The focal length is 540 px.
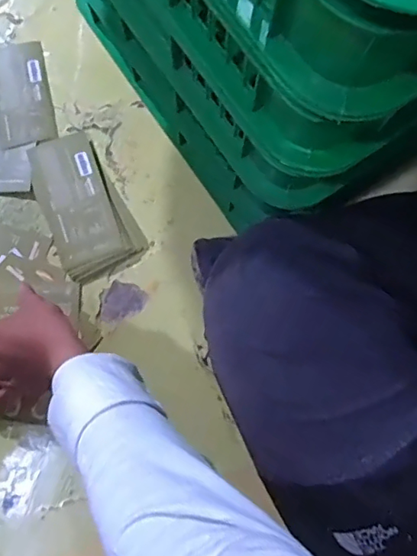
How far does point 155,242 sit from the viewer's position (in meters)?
0.596

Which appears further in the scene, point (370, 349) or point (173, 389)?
point (173, 389)

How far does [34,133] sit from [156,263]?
0.212 meters

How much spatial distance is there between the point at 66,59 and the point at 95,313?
0.312 m

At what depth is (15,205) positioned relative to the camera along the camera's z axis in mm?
597

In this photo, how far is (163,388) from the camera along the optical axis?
56.4 cm

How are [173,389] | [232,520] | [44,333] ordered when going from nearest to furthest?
[232,520] < [44,333] < [173,389]

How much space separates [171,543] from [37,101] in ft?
1.626

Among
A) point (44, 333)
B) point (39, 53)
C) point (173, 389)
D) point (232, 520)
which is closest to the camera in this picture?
point (232, 520)

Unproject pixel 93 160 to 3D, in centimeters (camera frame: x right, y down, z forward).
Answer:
(-13.2, -13.5, 60.2)

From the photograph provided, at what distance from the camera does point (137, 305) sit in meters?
0.583

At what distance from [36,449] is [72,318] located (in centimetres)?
13.6

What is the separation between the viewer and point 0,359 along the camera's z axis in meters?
0.498

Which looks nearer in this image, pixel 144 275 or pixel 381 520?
pixel 381 520

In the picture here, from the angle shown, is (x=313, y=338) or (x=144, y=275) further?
(x=144, y=275)

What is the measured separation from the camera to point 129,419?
40.6 cm

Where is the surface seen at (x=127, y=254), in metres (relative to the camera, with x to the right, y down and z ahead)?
(-0.089, -0.026, 0.586)

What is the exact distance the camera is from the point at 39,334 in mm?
488

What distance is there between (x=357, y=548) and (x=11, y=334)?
1.067 ft

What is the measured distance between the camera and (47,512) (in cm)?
55.6

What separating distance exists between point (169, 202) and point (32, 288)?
17.9 cm

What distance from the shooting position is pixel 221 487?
1.191 ft

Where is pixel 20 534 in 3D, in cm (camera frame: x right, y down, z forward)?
(-18.5, 25.0, 54.9)
